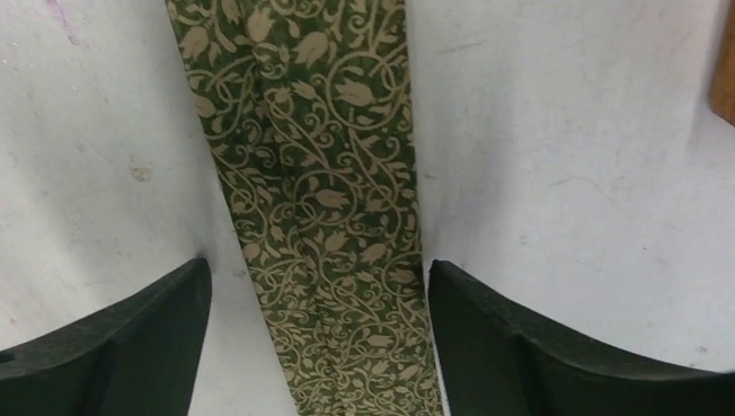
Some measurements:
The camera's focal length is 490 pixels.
distance from camera to the spot at (461, 238)? -> 0.156 m.
Tell me if the strip seen at (327, 198) is beyond 0.061 m from the camera. -> yes
How far back from the lens is the spot at (21, 317)? -> About 0.151 m from the camera.
How far from the camera would you say the spot at (481, 176) is? -> About 0.143 m from the camera.
Depth reading at the spot at (45, 188)? -> The camera is 0.125 m from the spot at (45, 188).
